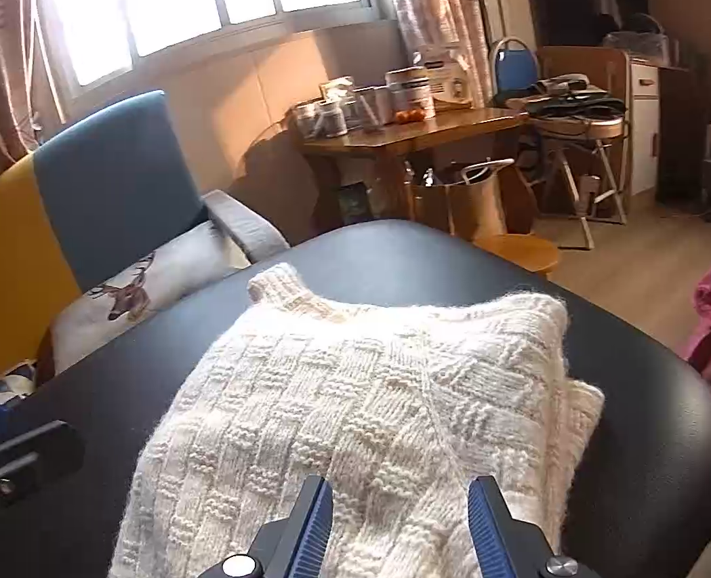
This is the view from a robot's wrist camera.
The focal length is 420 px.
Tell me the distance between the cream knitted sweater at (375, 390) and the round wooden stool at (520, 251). approx 38.5 inches
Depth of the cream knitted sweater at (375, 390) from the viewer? Looks like 7.6 inches.
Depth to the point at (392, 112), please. 44.9 inches.
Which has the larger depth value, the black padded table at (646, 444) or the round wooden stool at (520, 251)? It's the round wooden stool.
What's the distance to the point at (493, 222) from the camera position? Roughly 45.6 inches.
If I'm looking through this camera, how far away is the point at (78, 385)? Estimated at 17.6 inches.
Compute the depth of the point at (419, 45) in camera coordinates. 48.2 inches or so.
